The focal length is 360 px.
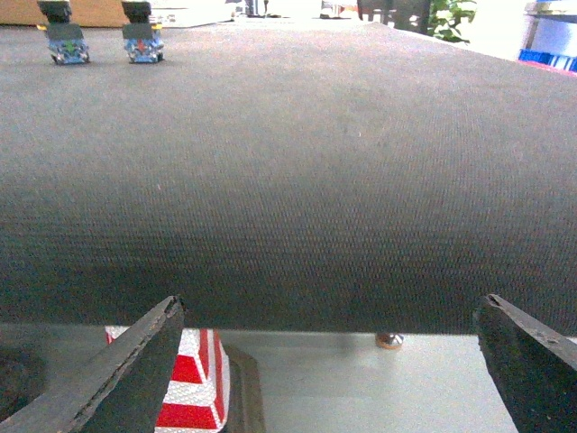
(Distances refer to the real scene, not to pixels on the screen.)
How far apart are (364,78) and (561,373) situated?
1.037ft

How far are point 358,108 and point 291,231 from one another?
0.15 meters

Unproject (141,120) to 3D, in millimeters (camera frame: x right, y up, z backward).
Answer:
(-96, 65, -225)

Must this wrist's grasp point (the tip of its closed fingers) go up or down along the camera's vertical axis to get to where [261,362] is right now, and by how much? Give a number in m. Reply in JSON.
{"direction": "down", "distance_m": 0.354}

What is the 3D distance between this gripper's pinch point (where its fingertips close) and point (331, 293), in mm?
49

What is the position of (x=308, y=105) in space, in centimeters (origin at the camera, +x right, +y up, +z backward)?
(1.0, 8.6, -25.9)

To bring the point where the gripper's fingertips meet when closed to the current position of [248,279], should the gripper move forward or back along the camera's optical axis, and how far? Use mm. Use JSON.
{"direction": "forward", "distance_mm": 46}

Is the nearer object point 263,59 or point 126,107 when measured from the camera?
point 126,107

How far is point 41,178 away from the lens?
160 millimetres

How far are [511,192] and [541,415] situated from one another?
0.343 ft

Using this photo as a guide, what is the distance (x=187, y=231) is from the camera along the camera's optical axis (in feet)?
0.48

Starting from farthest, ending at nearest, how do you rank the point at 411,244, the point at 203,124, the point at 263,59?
1. the point at 263,59
2. the point at 203,124
3. the point at 411,244

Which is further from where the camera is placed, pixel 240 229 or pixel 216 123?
pixel 216 123

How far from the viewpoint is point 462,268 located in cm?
14.4

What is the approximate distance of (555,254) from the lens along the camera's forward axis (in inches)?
5.72

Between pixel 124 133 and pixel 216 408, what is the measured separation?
0.66 m

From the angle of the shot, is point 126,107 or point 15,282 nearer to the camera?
point 15,282

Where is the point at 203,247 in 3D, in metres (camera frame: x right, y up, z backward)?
(-0.037, -0.010, -0.145)

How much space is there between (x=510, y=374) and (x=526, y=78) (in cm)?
38.6

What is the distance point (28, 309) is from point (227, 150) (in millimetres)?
114

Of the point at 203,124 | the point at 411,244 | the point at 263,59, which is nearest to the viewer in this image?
the point at 411,244

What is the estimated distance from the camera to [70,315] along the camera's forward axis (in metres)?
0.16

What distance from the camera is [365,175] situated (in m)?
0.16

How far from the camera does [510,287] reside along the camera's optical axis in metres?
0.15

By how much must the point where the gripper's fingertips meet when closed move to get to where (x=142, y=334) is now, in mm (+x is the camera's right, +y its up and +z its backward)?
(-43, -2, 21)

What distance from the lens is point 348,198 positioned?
0.496 feet

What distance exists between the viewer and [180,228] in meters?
0.14
